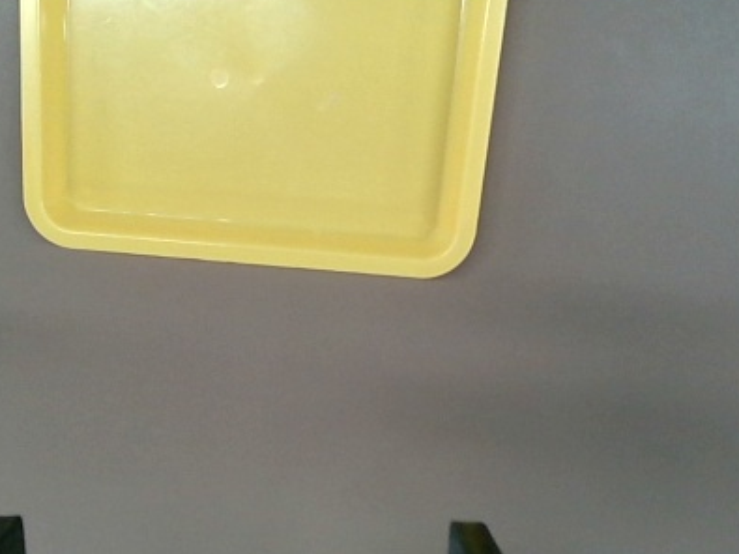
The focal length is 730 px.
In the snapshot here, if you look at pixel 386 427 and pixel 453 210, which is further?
pixel 386 427

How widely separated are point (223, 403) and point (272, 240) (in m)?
0.144

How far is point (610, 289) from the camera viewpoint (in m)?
0.571

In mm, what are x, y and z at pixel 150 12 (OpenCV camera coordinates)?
(-158, -192, 509)

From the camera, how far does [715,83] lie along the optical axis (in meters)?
0.538

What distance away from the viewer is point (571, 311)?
574mm

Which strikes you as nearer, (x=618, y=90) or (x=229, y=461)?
(x=618, y=90)

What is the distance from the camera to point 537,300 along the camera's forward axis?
571 mm

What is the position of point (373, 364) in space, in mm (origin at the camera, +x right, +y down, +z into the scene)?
(2, 69, 578)

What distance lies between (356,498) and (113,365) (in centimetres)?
22.9

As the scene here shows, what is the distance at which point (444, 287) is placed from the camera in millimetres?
565

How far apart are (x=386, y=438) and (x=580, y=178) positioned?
0.251 m

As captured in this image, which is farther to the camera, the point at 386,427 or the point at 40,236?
the point at 386,427

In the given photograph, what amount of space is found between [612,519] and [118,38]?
0.544 m

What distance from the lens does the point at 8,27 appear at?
507 millimetres

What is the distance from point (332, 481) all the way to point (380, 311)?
0.152 metres

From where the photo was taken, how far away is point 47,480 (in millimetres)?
592

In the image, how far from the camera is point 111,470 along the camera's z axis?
0.591 metres

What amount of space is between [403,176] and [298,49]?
121 millimetres

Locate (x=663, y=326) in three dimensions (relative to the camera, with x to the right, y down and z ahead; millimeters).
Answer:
(223, 38, 580)

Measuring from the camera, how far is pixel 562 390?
1.931ft
